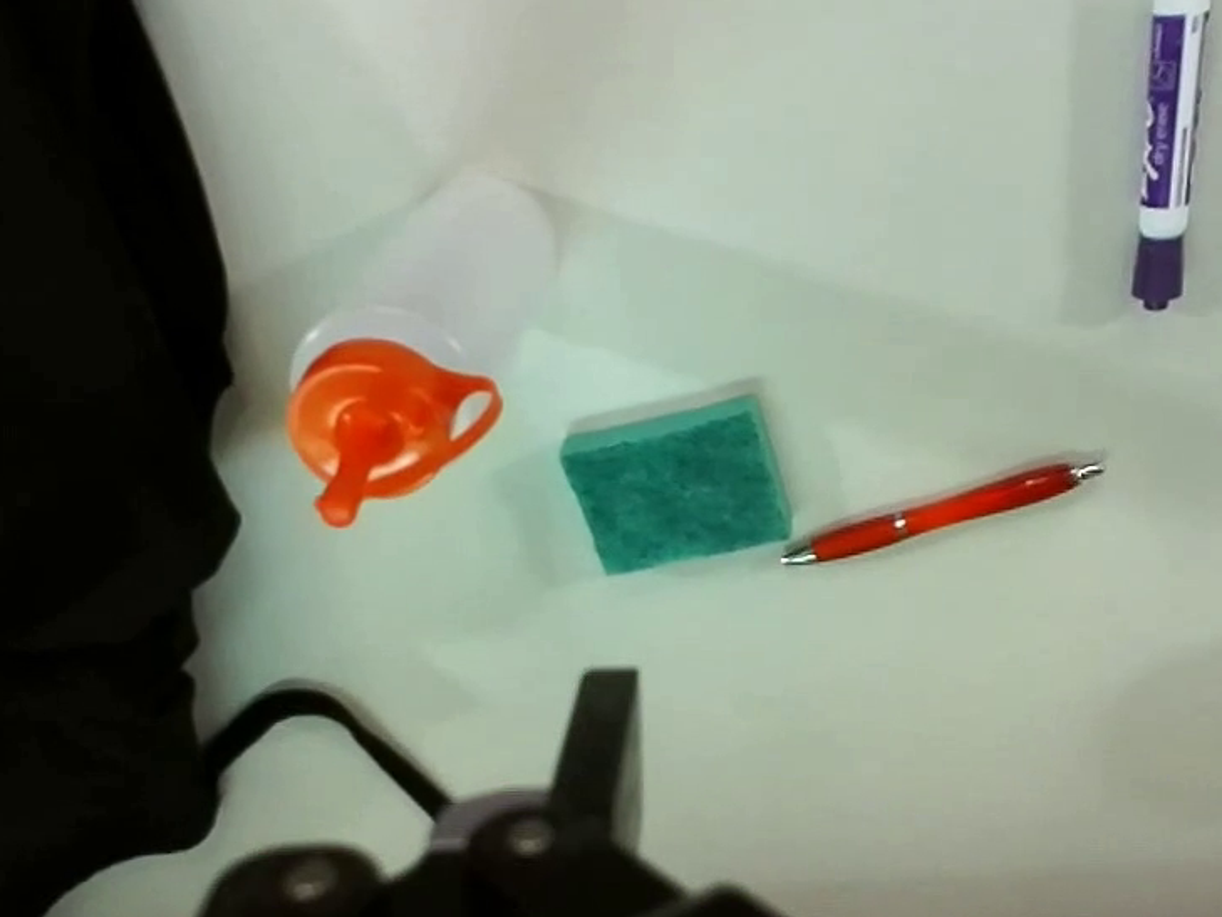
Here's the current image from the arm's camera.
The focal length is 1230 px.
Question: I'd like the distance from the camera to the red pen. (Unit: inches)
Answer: 19.7

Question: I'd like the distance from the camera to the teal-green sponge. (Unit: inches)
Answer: 19.5

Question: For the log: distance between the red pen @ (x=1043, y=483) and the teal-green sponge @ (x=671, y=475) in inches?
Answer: 6.0

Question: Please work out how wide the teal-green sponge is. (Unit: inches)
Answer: 3.2

